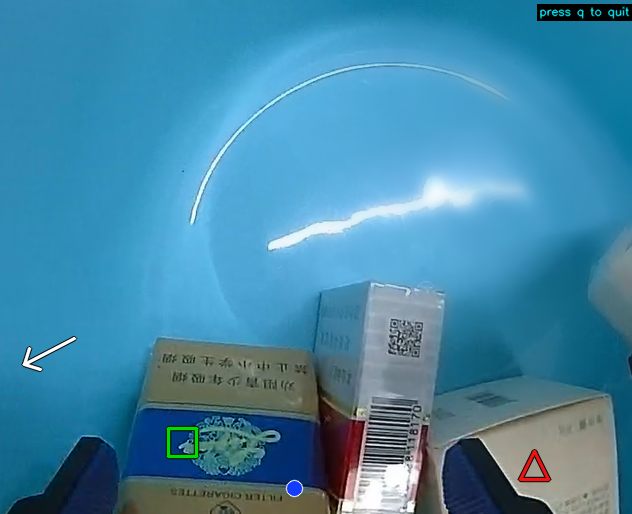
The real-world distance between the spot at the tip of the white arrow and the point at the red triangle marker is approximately 14.4 cm.
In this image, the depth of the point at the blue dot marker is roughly 13.2 cm.
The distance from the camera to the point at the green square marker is 13.8 cm.
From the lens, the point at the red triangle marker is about 13.1 cm away.
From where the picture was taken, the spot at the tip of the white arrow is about 12.9 cm away.
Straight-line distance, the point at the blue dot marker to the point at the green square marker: 3.4 cm.
